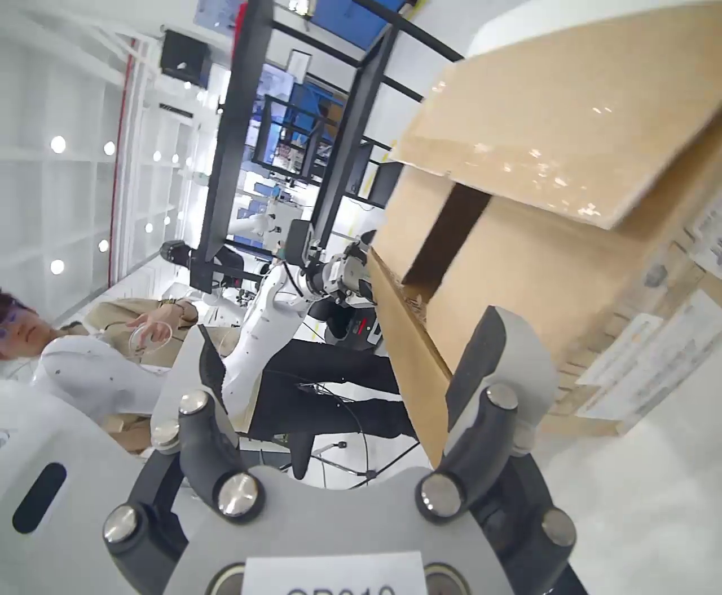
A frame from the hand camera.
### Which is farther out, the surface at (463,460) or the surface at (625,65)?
The surface at (625,65)

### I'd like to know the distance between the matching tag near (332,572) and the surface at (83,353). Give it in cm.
~55.7 centimeters

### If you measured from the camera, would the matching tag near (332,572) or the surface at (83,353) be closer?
The matching tag near (332,572)

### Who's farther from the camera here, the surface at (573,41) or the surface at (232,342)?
The surface at (232,342)

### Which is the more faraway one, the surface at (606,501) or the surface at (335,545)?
The surface at (606,501)

